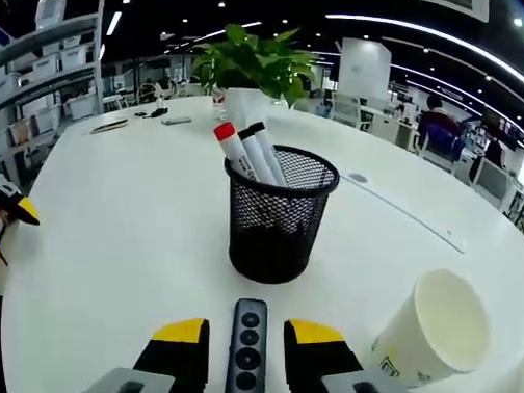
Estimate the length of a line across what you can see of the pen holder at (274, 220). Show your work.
Actual size ≈ 12.4 cm
Edges: (281, 145), (287, 280)
Size in the image = √((287 - 281)² + (280 - 145)²) = 135 px
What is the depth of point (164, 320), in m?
0.16
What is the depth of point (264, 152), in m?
0.17
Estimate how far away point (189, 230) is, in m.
0.25
